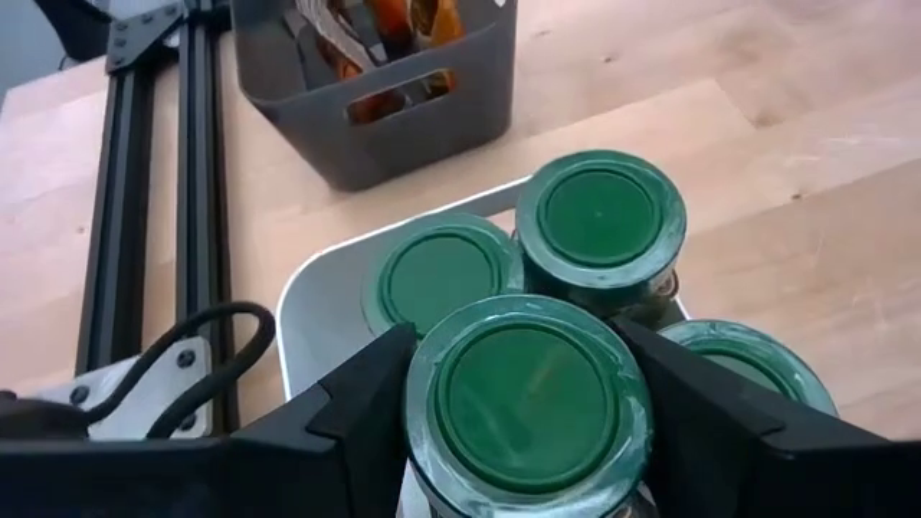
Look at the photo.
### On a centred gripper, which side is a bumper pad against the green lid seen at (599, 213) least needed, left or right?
Left

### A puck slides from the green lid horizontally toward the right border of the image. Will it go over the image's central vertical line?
No

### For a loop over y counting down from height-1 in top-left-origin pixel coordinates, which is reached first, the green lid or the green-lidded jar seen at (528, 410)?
The green-lidded jar

